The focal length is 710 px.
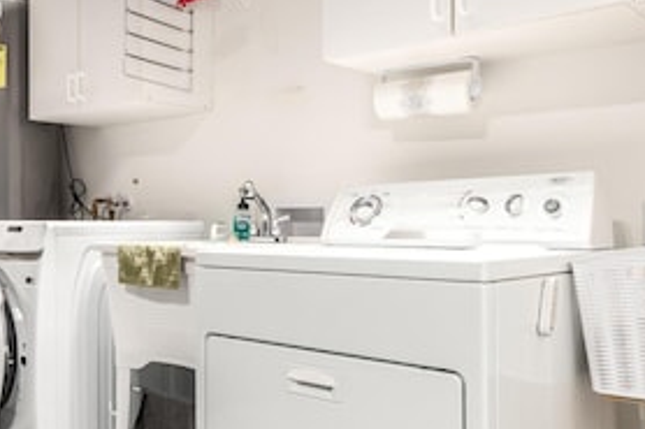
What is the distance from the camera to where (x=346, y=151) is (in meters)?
2.76

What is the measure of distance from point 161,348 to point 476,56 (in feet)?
4.39

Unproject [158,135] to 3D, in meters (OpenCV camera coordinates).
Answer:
(-0.82, -0.39, 3.43)

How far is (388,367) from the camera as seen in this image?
5.09 ft

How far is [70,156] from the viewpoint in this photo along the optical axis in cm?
384

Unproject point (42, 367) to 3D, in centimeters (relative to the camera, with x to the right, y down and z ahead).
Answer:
(-100, 55, 240)

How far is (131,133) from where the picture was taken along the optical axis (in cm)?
356

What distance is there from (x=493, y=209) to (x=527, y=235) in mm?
155

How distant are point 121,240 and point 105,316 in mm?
303

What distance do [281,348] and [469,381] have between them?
0.47 m

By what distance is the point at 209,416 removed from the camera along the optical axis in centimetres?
190

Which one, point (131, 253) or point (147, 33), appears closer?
point (131, 253)

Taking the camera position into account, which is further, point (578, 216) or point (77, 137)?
point (77, 137)

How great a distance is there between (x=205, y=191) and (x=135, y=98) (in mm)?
533

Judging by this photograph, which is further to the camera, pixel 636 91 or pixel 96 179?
pixel 96 179

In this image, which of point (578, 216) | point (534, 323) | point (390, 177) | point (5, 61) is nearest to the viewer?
point (534, 323)

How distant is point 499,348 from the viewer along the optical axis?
1.48m

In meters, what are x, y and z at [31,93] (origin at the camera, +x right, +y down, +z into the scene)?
(-1.47, -0.61, 3.40)

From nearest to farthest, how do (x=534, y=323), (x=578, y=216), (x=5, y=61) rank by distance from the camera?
(x=534, y=323)
(x=578, y=216)
(x=5, y=61)

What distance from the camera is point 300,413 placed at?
1.70 meters

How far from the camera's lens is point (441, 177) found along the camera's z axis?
253cm

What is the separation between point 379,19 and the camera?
85.1 inches

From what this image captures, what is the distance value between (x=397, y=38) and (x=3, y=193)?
7.28 ft
